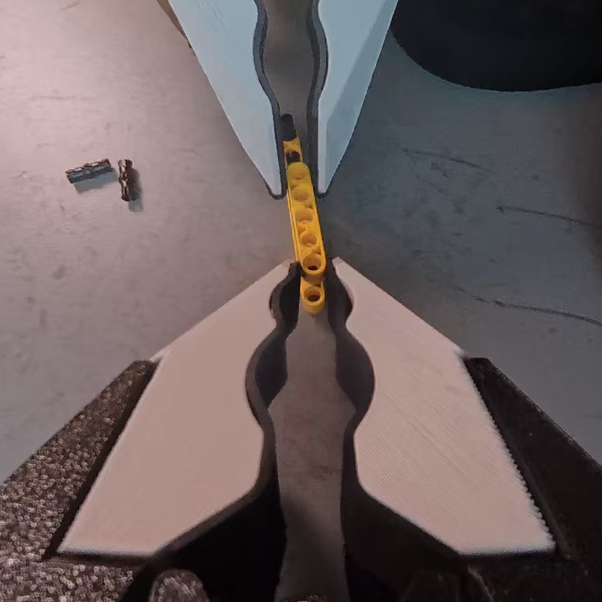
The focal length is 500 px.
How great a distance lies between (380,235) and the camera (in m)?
0.178

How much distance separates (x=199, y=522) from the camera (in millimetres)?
66

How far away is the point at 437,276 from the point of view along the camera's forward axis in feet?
0.560

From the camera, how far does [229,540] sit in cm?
6.7

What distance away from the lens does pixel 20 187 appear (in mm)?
193

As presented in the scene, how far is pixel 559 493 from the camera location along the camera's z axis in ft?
0.227

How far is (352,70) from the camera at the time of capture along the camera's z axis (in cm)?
14.2

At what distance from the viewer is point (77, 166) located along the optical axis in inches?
7.43

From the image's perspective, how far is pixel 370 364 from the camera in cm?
9.6
